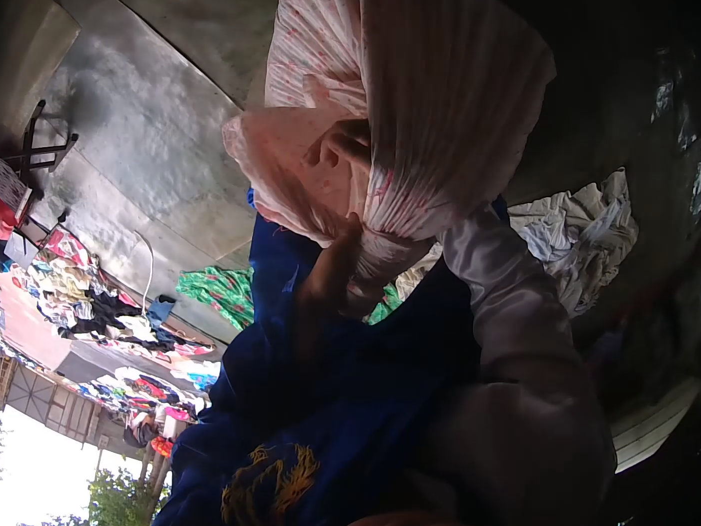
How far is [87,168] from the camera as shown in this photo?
865 millimetres

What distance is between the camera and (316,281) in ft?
1.365

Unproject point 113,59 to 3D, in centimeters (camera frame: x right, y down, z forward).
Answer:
(-68.9, -63.0, 56.7)

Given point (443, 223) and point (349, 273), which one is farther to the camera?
point (349, 273)

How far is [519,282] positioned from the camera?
36.4 centimetres

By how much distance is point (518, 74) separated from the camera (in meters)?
0.397

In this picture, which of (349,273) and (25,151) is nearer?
(349,273)

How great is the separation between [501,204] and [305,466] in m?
0.885

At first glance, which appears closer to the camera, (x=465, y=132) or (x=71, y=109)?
(x=465, y=132)

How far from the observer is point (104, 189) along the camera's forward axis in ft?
3.170

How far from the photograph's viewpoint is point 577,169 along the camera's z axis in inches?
37.67

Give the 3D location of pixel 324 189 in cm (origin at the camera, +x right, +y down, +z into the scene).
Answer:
(-3.8, -11.5, 46.9)

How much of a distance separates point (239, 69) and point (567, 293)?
5.491ft

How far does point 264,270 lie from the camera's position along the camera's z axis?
705 mm

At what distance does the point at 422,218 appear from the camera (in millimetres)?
369

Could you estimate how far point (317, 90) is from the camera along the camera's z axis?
0.489 m

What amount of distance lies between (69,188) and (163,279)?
0.712 m

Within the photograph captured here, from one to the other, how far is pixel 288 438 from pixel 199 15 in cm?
93.8

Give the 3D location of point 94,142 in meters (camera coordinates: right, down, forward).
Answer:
(-0.943, -0.458, 0.787)

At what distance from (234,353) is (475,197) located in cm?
38.9

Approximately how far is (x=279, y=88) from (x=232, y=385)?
1.937ft
